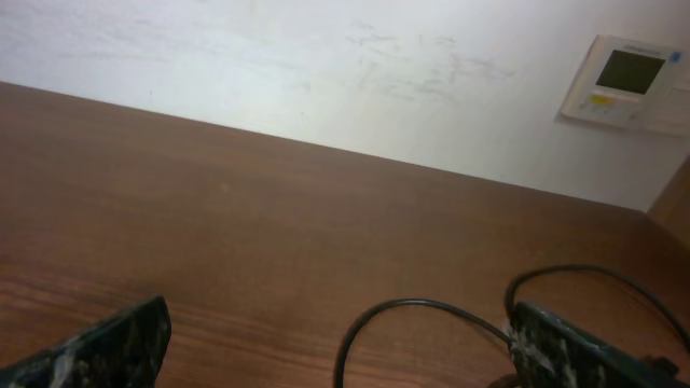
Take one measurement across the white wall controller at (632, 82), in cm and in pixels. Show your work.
Physical span ≈ 12.7 cm
Edges: (624, 126), (640, 42)
Apparent span = √((640 - 624)² + (126 - 42)²) = 86 px
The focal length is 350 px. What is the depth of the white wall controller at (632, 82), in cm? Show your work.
Distance = focal length · physical span / apparent span = 350 · 12.7 / 86 = 51.7 cm
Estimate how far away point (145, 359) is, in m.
0.082
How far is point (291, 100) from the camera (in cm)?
59.3
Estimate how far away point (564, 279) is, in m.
0.415
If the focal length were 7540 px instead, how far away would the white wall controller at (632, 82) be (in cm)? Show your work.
Distance = focal length · physical span / apparent span = 7540 · 12.7 / 86 = 1113.5 cm
